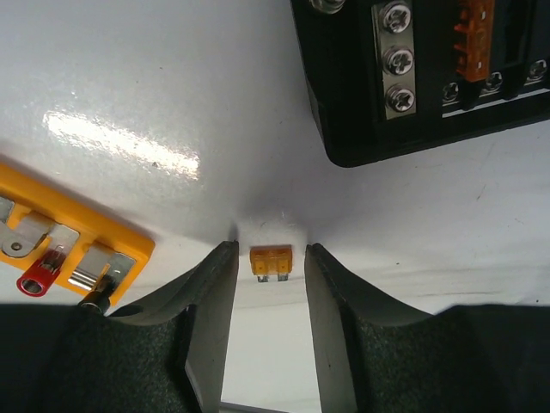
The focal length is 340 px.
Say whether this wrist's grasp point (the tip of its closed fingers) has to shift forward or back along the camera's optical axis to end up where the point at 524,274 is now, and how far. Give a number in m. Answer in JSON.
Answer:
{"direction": "forward", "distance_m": 0.019}

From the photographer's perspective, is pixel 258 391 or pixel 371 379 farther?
pixel 258 391

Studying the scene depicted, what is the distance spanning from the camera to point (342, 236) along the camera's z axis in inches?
5.91

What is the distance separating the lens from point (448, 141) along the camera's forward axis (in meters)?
0.094

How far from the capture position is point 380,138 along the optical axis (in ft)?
0.311

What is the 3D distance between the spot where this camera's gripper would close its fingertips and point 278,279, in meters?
0.022

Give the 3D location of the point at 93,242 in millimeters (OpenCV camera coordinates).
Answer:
(-74, 13, 134)

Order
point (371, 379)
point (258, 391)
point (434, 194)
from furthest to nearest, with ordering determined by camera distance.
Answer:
point (258, 391), point (434, 194), point (371, 379)

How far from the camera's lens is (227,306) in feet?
0.378

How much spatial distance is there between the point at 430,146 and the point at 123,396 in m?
0.091

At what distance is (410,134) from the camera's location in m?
0.094

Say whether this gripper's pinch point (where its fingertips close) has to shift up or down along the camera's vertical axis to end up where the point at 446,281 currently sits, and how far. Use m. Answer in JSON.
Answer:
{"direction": "down", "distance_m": 0.019}

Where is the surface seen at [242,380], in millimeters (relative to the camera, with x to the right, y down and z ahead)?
(-22, 108, 211)

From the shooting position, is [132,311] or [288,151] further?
[288,151]

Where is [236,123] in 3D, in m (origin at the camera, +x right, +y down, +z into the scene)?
(-0.015, -0.030, 0.120)

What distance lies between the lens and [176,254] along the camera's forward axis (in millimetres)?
152

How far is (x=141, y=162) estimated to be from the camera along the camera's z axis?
12.7cm

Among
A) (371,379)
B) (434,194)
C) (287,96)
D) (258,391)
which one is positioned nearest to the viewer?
(371,379)

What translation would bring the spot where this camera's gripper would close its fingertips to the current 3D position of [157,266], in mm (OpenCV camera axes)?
(-50, 9, 7)

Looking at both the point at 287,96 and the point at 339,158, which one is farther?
the point at 287,96

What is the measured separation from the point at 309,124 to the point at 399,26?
0.046 m

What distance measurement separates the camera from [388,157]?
3.70 inches

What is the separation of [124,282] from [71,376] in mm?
125

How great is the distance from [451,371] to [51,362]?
0.130ft

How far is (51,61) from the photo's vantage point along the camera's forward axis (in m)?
0.107

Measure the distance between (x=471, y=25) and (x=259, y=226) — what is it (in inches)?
3.93

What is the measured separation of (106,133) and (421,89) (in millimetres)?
105
